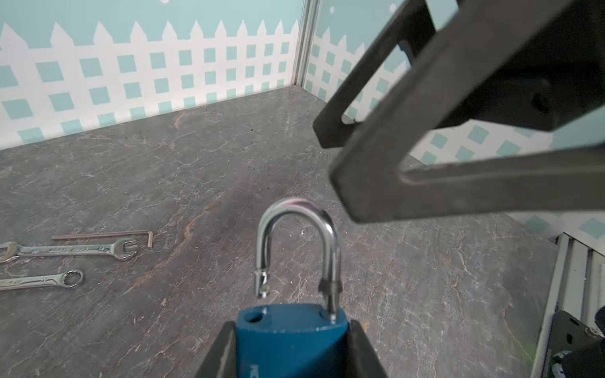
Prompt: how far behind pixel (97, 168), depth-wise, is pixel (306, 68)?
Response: 42.1 cm

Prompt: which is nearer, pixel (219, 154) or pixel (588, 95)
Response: pixel (588, 95)

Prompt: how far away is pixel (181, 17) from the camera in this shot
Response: 52.7 cm

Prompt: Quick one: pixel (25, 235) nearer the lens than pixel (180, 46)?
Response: yes

